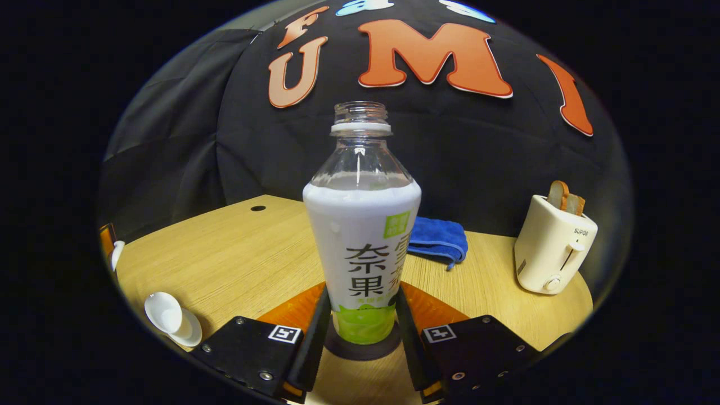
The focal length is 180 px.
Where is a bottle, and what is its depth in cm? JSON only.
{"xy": [361, 193], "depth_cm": 6.9}
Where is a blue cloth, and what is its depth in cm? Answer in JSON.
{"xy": [439, 239], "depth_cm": 29.6}
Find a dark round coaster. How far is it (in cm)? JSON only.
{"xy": [391, 342], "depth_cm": 12.1}
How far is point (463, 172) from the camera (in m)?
0.316
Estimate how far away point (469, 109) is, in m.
0.251
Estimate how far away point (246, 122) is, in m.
0.501
